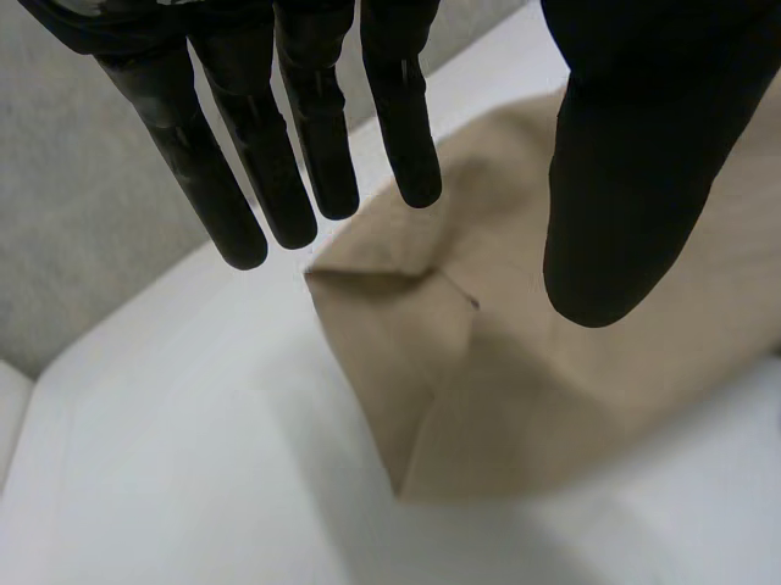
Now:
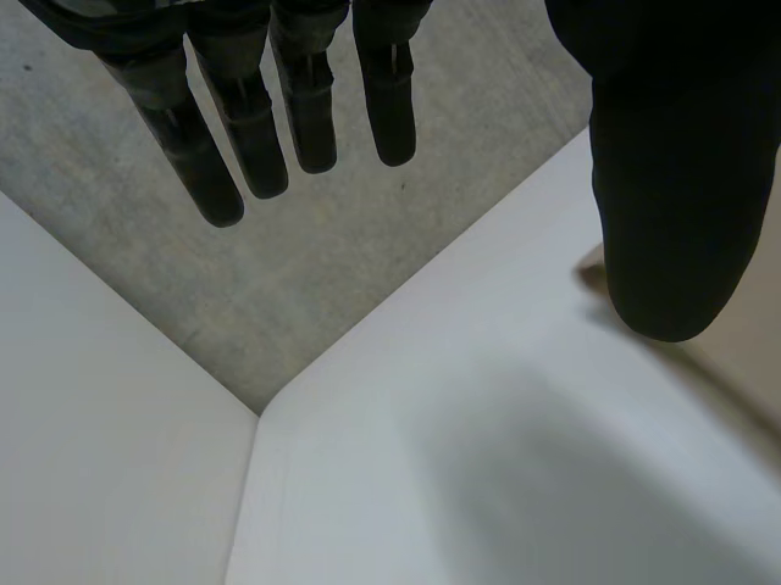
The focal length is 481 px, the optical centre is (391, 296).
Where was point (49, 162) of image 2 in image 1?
out of view
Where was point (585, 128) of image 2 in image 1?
hidden
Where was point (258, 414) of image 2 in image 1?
[33, 379]
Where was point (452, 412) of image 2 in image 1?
[266, 356]
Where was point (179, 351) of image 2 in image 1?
out of view
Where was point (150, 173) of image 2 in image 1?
out of view
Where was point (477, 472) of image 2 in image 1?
[290, 410]
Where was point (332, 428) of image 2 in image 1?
[129, 385]
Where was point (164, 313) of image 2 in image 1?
out of view
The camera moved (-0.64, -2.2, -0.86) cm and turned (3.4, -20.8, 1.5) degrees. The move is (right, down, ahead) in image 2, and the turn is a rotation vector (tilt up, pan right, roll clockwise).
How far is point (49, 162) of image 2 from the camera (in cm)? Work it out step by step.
Same point in image 1: out of view, so can't triangulate
Estimated depth ≈ 54.8 cm
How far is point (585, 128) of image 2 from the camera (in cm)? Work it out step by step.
Same point in image 1: hidden, so can't triangulate
Estimated depth ≈ 62.7 cm
